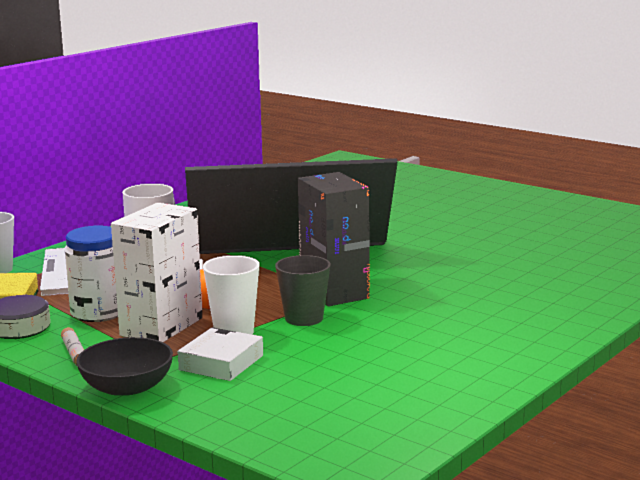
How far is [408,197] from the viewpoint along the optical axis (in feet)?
7.165

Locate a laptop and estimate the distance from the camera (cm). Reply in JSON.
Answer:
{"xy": [270, 202], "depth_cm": 180.9}

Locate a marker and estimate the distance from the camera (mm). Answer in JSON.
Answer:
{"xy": [72, 343], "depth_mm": 1518}

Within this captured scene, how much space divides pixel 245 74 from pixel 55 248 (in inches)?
32.05

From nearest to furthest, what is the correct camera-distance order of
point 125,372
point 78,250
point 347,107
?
point 125,372
point 78,250
point 347,107

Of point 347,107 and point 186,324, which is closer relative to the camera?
point 186,324

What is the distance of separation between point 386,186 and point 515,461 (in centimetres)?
140.4

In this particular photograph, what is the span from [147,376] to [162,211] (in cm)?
28.0

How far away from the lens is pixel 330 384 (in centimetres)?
143.2

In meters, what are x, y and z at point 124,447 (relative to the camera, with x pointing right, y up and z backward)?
(-0.427, -0.453, -2.525)

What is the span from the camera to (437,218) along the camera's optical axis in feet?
6.754

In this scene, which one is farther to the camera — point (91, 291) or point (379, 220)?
point (379, 220)

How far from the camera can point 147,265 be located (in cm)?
152.0

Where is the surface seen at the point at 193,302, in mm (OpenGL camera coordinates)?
(-176, -87, -1610)

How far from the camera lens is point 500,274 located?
5.863 feet

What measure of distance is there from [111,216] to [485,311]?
3.243 ft

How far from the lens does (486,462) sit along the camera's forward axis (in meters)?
2.978

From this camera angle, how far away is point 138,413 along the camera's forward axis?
1.367 meters

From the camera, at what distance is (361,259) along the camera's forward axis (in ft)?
5.482
